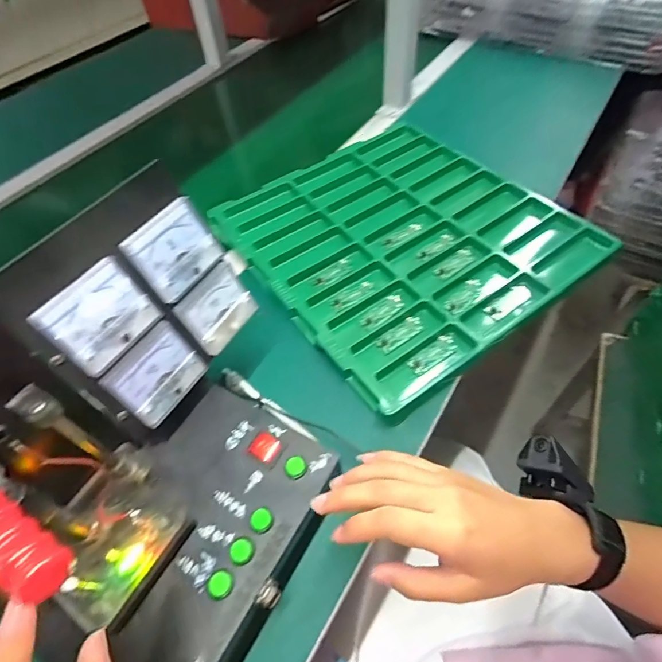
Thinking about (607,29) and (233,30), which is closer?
(607,29)

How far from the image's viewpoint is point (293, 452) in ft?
1.109

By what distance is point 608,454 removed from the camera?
0.699 metres

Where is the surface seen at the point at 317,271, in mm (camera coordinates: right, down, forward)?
(-17, -75, 522)

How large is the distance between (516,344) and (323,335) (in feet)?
3.159

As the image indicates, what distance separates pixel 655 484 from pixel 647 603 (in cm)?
33.5

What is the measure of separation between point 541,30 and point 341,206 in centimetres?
74.6

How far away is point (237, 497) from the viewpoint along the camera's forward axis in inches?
12.74

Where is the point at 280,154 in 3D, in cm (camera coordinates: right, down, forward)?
(-13.1, -45.6, 107.8)

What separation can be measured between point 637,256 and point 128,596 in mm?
938

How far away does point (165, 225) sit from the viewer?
1.073 ft

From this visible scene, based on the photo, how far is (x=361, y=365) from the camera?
1.403ft

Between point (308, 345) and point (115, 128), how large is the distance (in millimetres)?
610

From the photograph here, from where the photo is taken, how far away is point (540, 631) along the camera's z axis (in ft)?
1.479

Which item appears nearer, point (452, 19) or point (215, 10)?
point (215, 10)

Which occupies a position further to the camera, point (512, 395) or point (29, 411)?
point (512, 395)

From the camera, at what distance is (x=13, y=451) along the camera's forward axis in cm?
23.9

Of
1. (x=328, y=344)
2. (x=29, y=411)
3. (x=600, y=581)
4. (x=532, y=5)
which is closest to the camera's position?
(x=29, y=411)

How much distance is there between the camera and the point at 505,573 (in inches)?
9.91

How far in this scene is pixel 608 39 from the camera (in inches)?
31.67

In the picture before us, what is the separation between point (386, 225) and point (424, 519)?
0.403m

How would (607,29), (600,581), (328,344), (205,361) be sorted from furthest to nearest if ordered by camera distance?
(607,29)
(328,344)
(205,361)
(600,581)

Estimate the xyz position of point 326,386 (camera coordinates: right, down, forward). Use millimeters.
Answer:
(-5, 58, 439)
